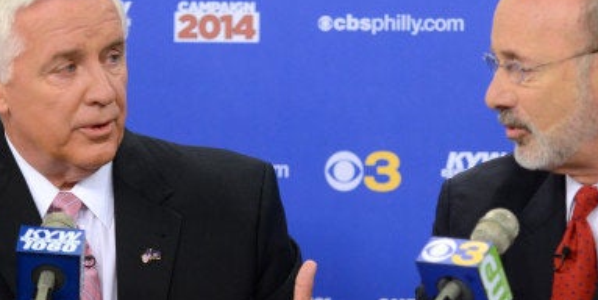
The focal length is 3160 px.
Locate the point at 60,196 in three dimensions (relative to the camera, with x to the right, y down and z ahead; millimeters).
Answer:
(-577, 111, 7640)

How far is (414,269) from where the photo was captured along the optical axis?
9.86 meters

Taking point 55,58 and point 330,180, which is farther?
point 330,180

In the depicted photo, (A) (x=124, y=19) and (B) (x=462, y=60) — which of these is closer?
(A) (x=124, y=19)

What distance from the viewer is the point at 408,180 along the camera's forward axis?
9.86 metres

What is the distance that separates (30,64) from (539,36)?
47.8 inches

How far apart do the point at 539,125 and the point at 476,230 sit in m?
1.74

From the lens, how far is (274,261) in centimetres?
780

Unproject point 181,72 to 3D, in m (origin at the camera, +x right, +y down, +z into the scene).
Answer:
(-0.37, -0.24, 10.01)

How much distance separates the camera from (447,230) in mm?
7674

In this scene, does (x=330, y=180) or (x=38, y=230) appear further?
(x=330, y=180)

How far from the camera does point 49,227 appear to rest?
5.71 metres

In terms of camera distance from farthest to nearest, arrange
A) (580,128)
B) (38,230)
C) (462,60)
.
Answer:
(462,60)
(580,128)
(38,230)

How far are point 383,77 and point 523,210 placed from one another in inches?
93.0

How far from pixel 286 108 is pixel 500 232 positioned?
168 inches

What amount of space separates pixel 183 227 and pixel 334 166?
2.29m

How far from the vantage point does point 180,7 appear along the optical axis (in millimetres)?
10034

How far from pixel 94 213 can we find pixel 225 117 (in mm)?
2344

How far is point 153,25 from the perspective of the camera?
10.0 meters

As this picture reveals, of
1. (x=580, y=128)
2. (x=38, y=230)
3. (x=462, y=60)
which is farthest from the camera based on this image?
(x=462, y=60)

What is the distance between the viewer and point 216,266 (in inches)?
301

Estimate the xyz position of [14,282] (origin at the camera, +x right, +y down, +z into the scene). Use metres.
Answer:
(-0.66, 0.31, 7.38)

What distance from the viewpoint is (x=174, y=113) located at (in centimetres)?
999
